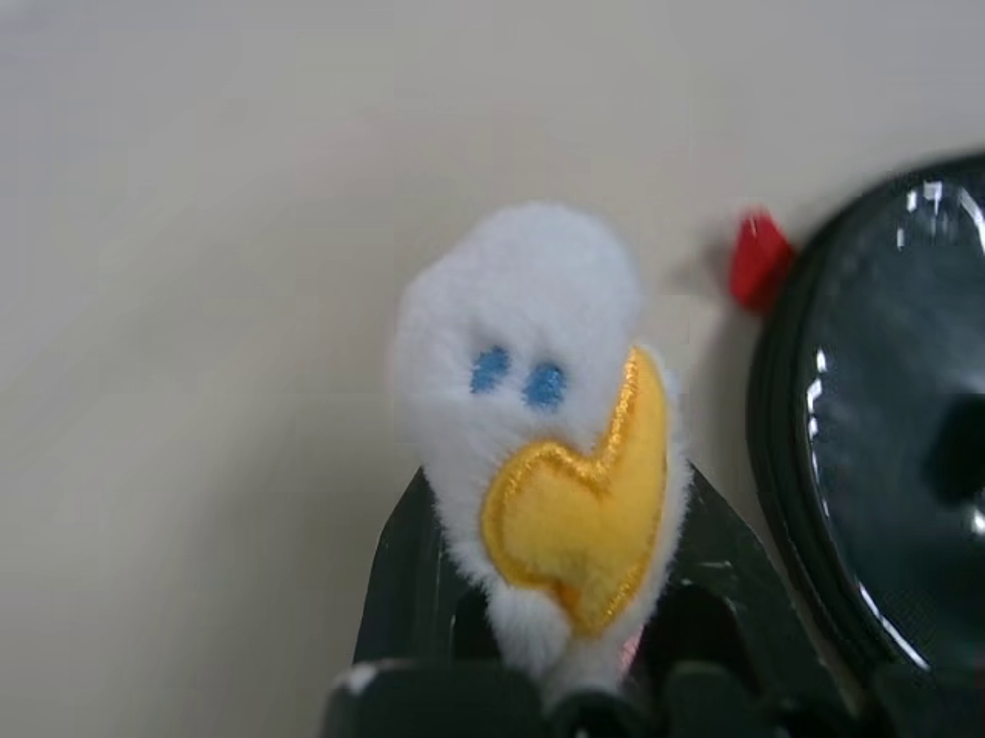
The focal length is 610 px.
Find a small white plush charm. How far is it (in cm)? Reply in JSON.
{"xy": [539, 408], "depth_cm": 6.4}
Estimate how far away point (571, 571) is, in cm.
6.1
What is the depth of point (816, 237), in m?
0.16
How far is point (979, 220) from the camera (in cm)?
15.5
